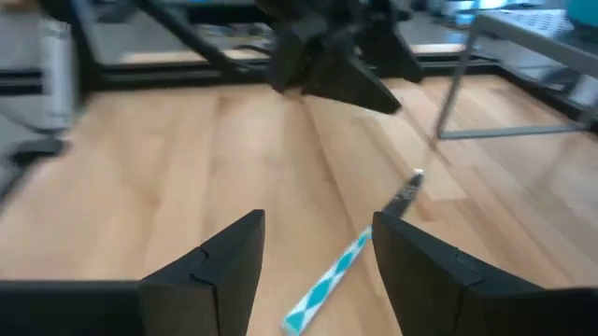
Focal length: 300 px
From the camera's point of view, which is nearer: the spot at pixel (397, 116) or the striped blue handle seen at (327, 281)?
(1) the spot at pixel (397, 116)
(2) the striped blue handle seen at (327, 281)

(2)

Looking at this photo, what's the depth of the spot at pixel (213, 112)?
(1) 460 mm
(2) 114 mm
(3) 229 mm
(4) 924 mm

(1)

What distance is the spot at pixel (513, 67) from the camera at?
(1) 566 mm
(2) 3774 mm
(3) 2005 mm
(4) 1065 mm

(1)

Quick one: depth of the spot at pixel (527, 234)?
(1) 69 mm
(2) 140 mm
(3) 282 mm

(3)

